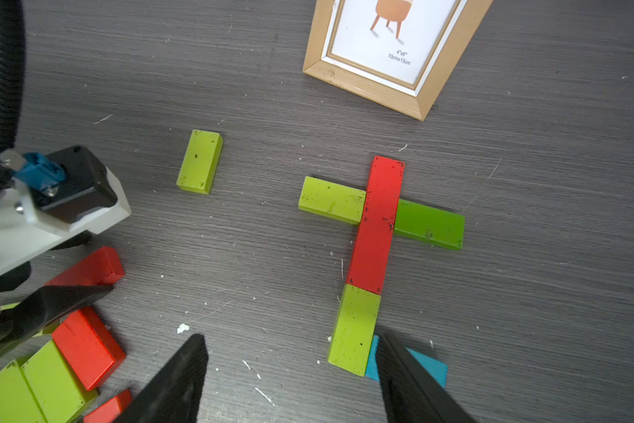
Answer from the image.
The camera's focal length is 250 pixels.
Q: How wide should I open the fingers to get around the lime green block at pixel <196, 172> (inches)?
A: 1.3
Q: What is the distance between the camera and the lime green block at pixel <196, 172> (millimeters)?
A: 247
